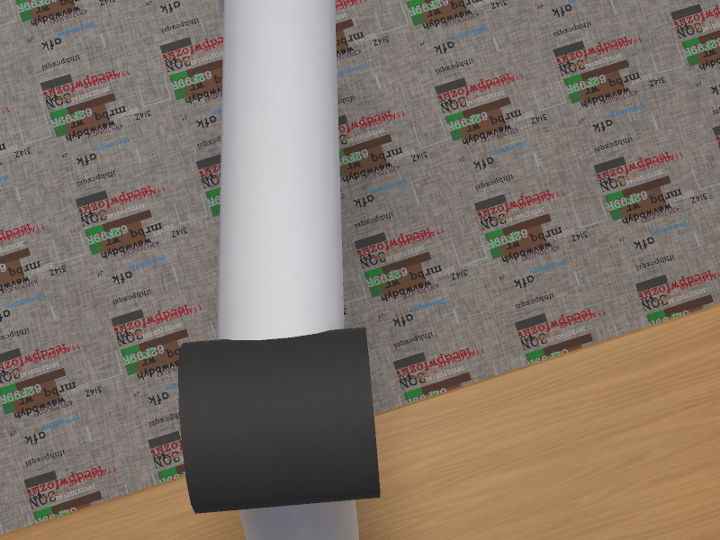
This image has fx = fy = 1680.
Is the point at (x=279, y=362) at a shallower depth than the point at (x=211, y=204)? Yep.
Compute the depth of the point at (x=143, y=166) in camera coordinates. The distance between the lens and the point at (x=143, y=166) is 220 cm.
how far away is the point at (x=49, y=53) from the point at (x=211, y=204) The distance separating the point at (x=211, y=204) and the point at (x=49, y=53) is roughly 30 cm.
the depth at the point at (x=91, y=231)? In camera coordinates, the point at (x=91, y=231) has a depth of 219 cm.
